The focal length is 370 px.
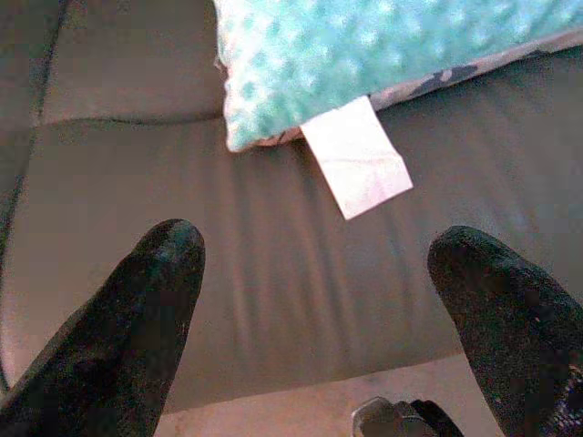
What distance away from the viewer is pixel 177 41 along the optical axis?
36.1cm

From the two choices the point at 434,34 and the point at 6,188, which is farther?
the point at 6,188

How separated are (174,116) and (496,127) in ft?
0.84

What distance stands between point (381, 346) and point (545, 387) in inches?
7.51

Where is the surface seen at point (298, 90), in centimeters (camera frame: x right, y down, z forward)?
(0.2, -7.7, 21.9)

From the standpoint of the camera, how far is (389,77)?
0.23 metres

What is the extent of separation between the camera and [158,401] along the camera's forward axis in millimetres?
71

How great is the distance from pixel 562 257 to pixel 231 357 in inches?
8.51

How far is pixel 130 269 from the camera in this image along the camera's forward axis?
7.3 cm

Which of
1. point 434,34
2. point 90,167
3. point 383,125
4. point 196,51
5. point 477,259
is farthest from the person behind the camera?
point 196,51

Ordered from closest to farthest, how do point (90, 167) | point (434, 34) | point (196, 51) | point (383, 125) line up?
point (434, 34) → point (383, 125) → point (90, 167) → point (196, 51)

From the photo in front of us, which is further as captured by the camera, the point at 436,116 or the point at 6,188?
the point at 6,188

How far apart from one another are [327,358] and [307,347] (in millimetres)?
19

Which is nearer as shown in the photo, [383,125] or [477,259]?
[477,259]

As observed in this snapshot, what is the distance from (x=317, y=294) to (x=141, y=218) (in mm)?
130

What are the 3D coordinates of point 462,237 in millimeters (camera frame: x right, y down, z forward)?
(42, 5, 93)

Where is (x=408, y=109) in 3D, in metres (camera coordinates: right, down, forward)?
(0.078, -0.074, 0.250)

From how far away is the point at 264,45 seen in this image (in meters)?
0.22

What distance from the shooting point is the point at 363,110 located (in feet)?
0.75

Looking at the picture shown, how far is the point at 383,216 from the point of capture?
0.749ft

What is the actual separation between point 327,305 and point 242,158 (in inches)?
4.48

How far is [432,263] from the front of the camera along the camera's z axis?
4.08 inches

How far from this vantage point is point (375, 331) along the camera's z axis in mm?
234
